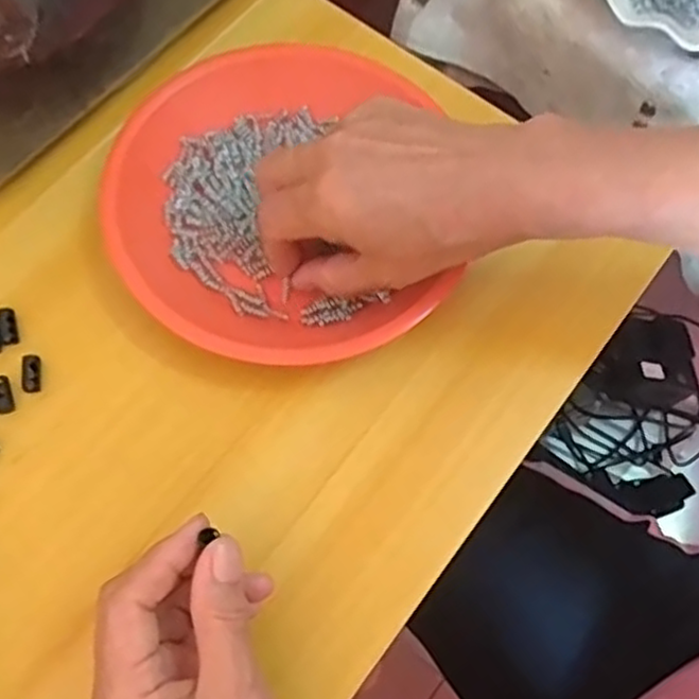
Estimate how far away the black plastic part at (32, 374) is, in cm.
38.3
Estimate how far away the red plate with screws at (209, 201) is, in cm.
40.0
